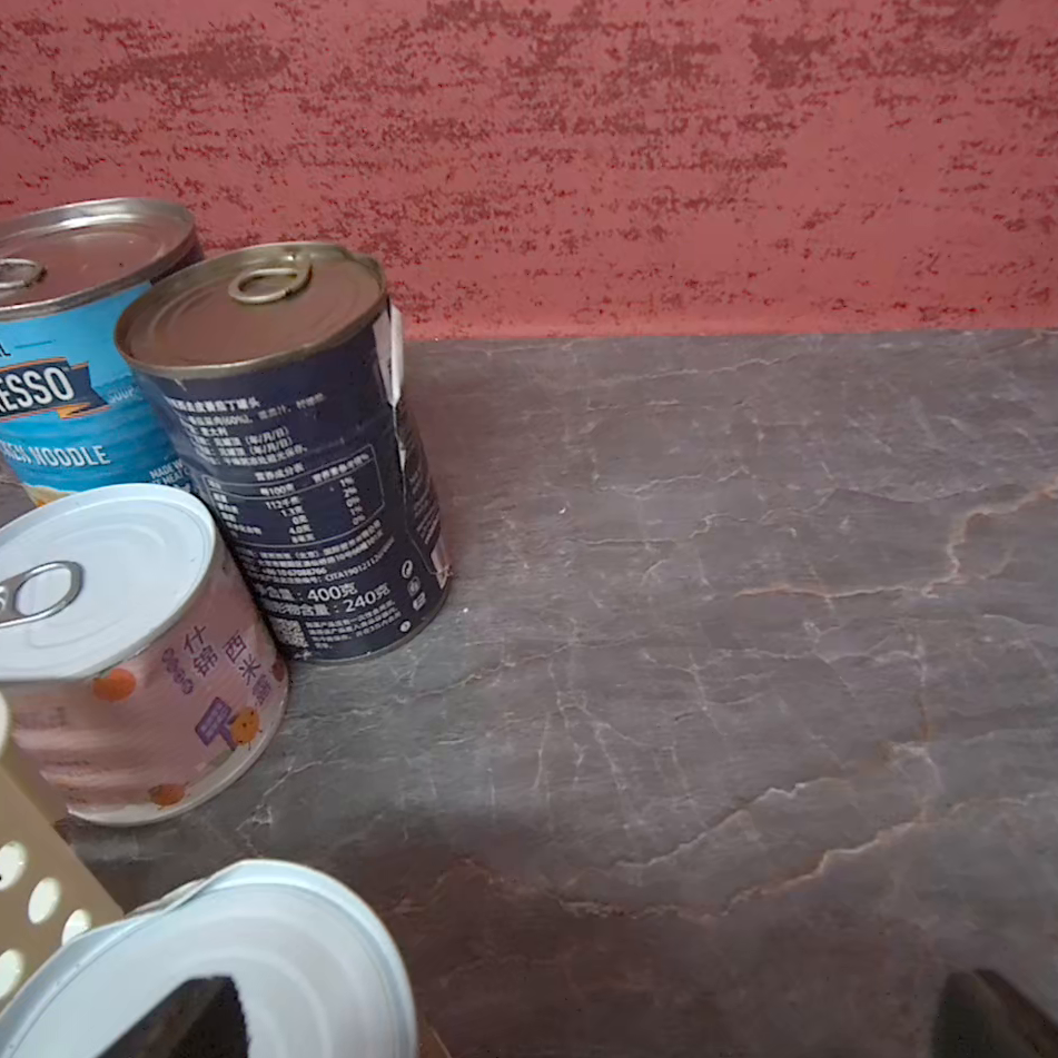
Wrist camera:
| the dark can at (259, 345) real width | 2.5 inches |
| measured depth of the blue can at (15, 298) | 8.6 inches |
